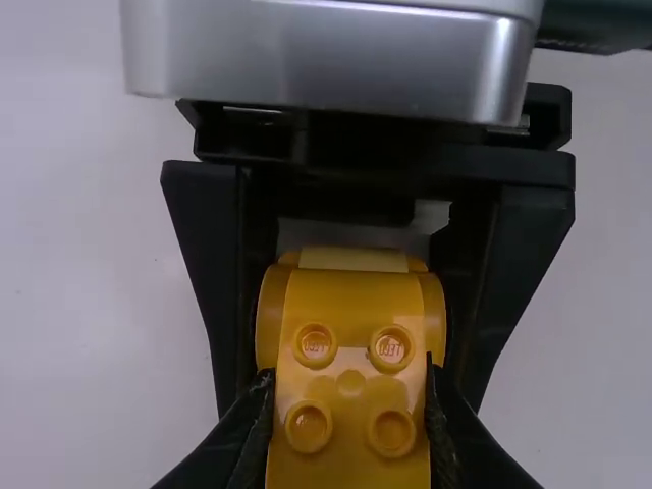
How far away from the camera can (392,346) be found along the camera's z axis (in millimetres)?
87

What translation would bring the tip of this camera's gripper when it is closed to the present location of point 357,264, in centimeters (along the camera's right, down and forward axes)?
(0.5, -3.0, 1.2)

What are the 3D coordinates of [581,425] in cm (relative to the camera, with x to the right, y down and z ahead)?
(8.2, 5.9, 13.0)

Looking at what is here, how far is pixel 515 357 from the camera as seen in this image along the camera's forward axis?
0.458 feet

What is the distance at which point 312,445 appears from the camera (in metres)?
0.061

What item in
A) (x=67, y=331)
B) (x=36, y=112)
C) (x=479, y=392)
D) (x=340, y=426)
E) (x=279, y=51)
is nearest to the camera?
(x=279, y=51)

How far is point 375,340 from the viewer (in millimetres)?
86

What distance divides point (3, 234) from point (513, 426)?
0.204 meters

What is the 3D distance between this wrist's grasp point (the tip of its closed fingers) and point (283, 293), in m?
0.027

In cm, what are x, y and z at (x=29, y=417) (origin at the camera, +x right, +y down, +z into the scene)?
(-10.0, 5.5, 13.0)

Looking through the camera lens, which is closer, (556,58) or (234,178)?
(234,178)

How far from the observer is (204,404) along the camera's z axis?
0.132m

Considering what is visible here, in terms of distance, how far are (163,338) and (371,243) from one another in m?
0.083

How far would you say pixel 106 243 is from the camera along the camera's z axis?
0.512 feet

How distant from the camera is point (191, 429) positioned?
0.422 feet

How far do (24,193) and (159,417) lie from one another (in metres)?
0.113

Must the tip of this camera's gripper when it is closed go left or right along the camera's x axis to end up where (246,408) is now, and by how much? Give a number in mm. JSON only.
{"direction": "left", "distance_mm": 17}

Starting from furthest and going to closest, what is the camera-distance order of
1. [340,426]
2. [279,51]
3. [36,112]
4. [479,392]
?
1. [36,112]
2. [479,392]
3. [340,426]
4. [279,51]

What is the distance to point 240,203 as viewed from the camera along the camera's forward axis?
9.4 centimetres

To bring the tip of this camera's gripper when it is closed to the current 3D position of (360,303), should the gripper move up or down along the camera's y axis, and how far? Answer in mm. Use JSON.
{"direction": "up", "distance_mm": 22}

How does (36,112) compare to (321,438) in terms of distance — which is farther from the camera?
(36,112)

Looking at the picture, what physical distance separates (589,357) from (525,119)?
0.091m

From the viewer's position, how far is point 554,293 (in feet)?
0.491

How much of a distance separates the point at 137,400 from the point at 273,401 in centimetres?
7.5

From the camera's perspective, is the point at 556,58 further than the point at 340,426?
Yes

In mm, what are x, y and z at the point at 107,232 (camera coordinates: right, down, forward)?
(-91, -6, 158)

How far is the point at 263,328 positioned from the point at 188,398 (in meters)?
0.059
